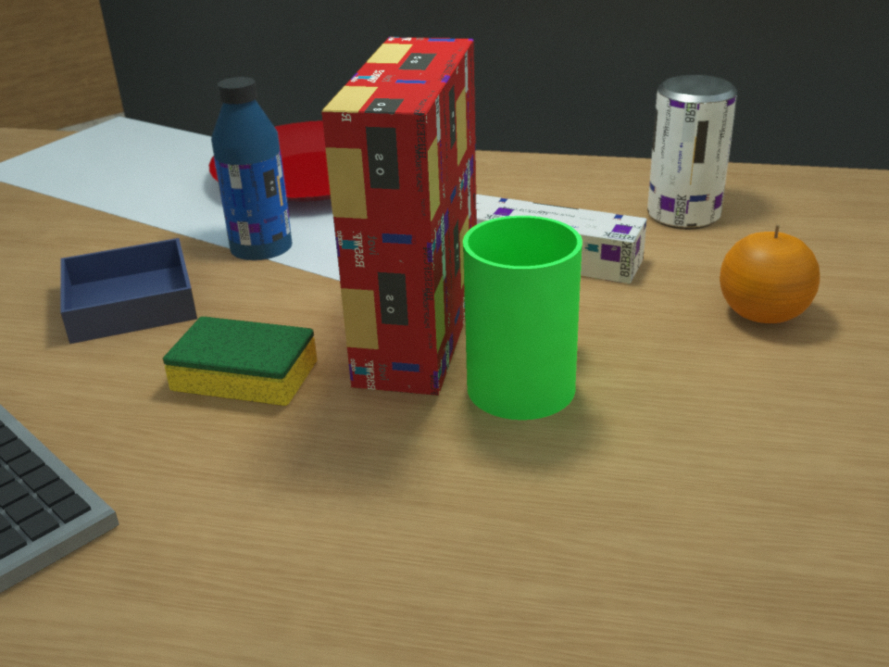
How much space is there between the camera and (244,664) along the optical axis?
1.523 feet

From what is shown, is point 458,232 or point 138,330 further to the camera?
point 138,330

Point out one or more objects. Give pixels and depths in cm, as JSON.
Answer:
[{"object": "can", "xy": [691, 150], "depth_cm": 80.7}, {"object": "bottle", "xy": [250, 174], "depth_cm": 78.5}]

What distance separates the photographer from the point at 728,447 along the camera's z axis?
1.938 ft

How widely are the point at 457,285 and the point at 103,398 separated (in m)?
0.260

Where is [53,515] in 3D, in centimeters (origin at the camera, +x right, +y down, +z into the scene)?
(-22.2, 10.3, 53.9)

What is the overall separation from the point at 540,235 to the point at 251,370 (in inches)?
8.34

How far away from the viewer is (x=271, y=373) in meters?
0.630

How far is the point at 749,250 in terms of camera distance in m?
0.685

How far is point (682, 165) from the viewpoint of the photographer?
0.816 m

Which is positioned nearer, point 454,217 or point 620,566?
point 620,566

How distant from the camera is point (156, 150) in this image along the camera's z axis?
3.489 feet

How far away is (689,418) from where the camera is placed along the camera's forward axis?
2.026ft

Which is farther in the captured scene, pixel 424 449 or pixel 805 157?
pixel 805 157

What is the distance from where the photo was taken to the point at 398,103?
55.8 centimetres

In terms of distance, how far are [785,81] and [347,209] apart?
2.746 ft

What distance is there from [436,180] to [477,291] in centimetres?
7.3

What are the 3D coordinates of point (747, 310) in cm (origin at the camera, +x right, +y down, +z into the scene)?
(22.1, -1.7, 69.1)
